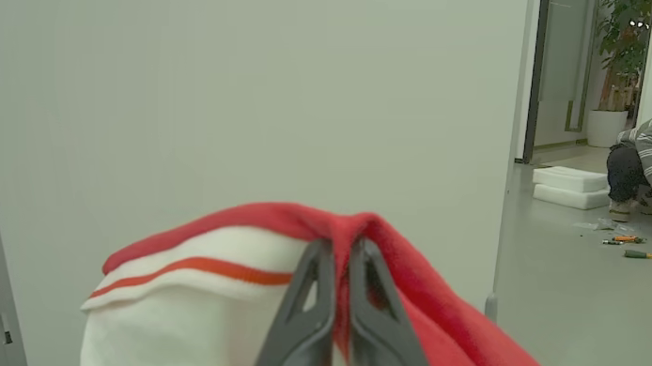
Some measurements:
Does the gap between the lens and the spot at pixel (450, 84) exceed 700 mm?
yes

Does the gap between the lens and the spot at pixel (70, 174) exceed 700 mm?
no

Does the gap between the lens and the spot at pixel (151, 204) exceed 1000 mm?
no

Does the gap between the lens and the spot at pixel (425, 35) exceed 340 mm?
yes

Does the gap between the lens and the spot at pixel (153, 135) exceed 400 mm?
yes

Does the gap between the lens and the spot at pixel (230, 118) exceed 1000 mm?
no

